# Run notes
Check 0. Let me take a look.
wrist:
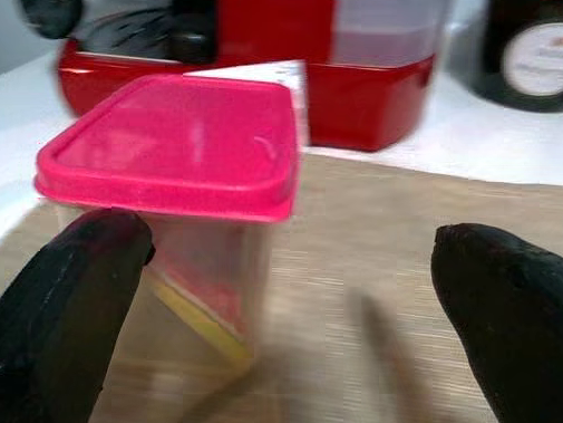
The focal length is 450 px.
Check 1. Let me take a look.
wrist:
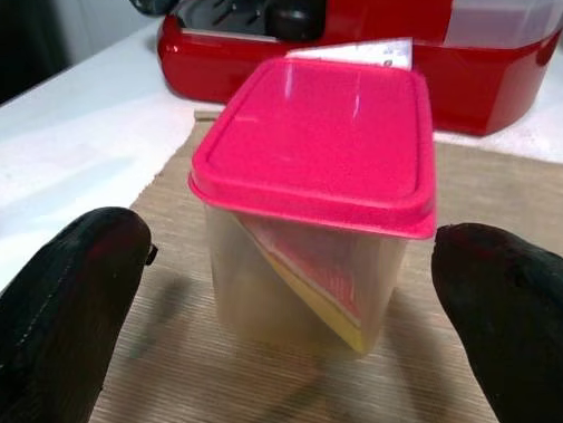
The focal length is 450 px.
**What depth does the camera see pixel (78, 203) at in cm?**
About 21.0 cm

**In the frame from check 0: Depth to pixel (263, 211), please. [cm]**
About 11.0 cm

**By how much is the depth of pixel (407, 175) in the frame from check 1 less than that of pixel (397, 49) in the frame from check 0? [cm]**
13.5 cm

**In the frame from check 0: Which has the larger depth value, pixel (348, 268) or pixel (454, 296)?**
Pixel (348, 268)

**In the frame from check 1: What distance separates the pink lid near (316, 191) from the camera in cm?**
About 10.8 cm

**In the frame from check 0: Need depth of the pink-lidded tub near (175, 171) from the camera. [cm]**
About 10.7 cm

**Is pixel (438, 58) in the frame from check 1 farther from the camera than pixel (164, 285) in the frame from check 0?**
Yep

